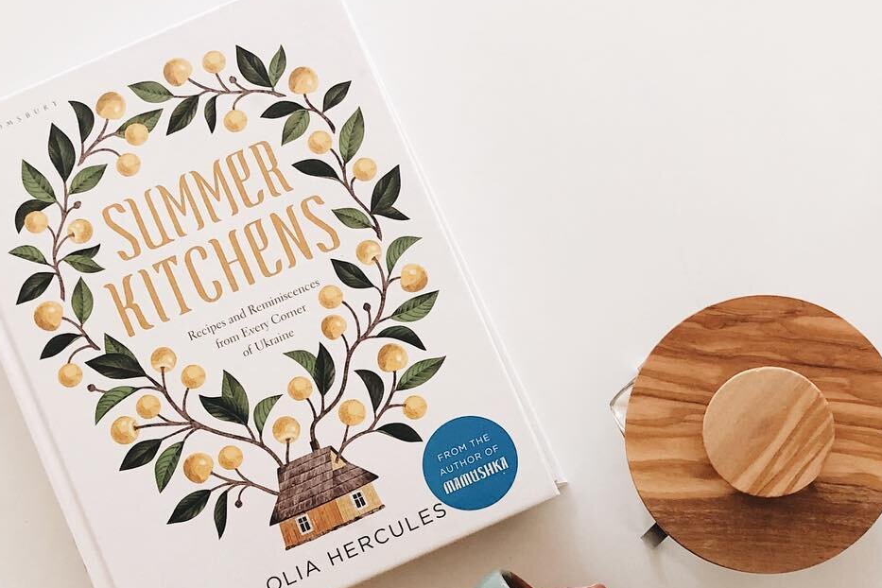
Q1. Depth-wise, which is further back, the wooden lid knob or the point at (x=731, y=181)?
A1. The point at (x=731, y=181).

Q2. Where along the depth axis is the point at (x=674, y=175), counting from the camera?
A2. ~69.6 cm.

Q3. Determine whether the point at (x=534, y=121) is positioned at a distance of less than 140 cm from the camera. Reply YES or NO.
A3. YES.

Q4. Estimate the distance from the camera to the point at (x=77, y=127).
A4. ~67.8 cm.

